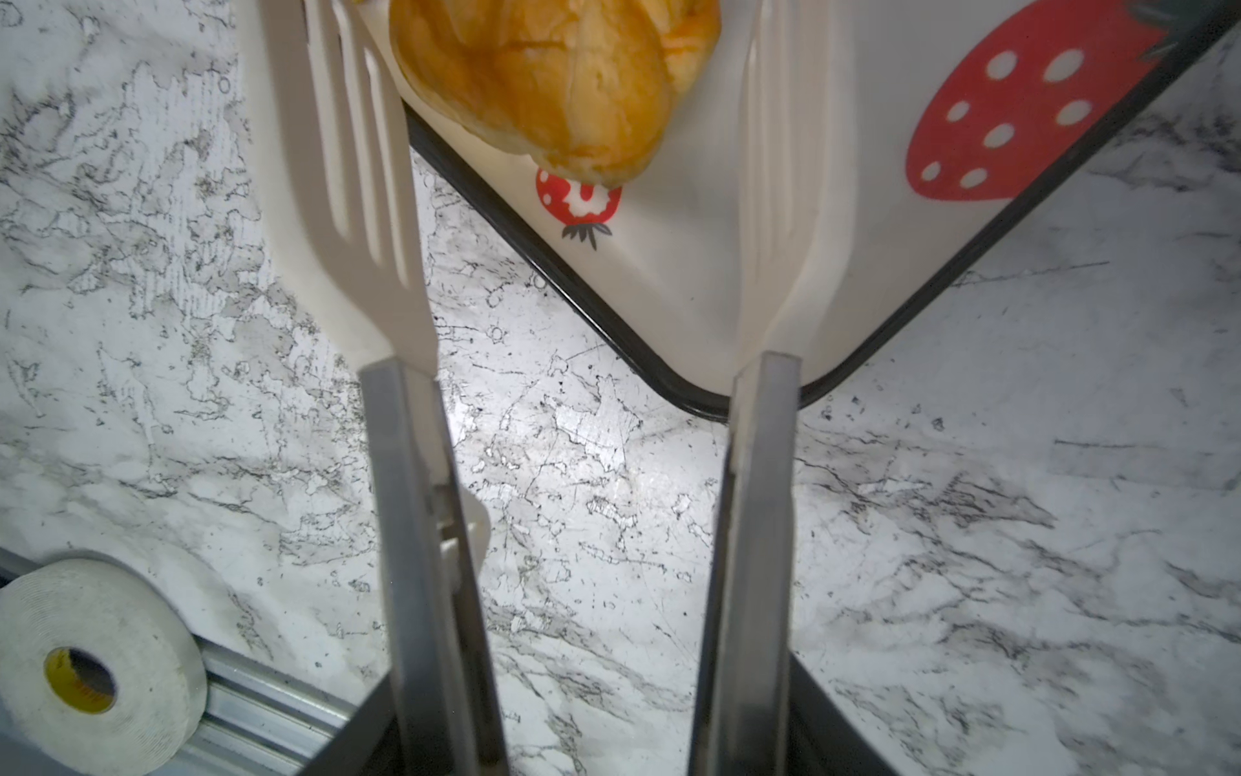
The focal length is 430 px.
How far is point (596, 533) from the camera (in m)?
0.186
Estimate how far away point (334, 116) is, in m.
0.074
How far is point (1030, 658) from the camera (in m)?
0.170
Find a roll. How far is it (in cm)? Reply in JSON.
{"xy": [551, 81], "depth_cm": 11.0}
